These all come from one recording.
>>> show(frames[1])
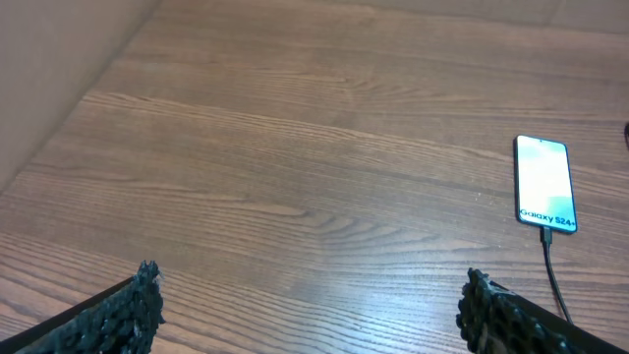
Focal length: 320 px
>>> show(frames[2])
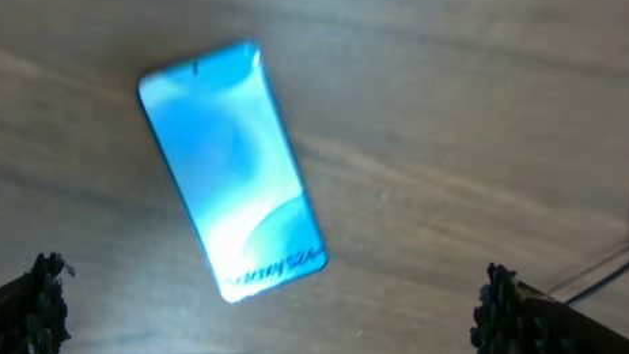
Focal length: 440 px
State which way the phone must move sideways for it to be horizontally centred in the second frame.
right
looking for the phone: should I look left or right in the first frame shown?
right
